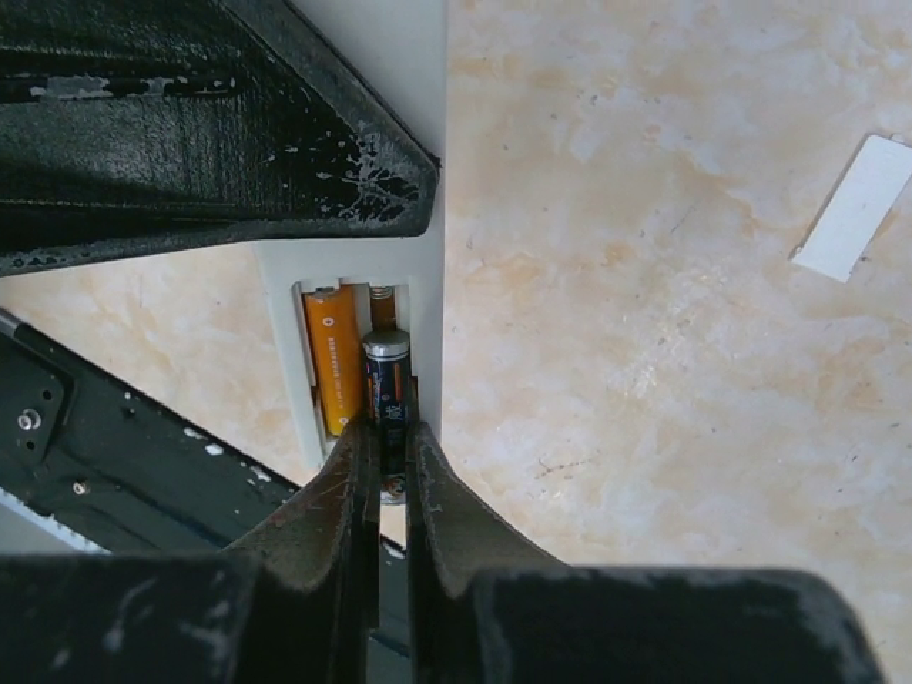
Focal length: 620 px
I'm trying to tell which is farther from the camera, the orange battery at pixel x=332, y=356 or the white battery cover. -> white battery cover
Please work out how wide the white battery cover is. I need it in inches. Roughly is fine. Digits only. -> 1
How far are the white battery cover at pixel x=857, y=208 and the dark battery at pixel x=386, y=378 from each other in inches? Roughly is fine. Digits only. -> 10
